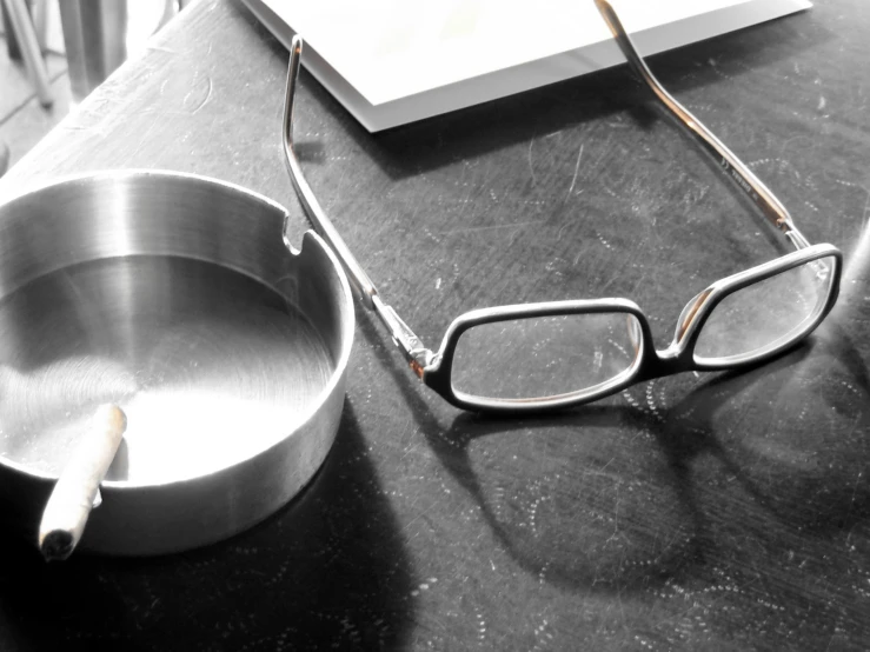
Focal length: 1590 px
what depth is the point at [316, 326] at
~433mm
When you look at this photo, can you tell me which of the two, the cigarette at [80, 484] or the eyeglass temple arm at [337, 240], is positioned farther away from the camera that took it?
The eyeglass temple arm
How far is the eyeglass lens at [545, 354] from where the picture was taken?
~455mm
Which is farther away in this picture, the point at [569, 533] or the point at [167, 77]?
The point at [167, 77]
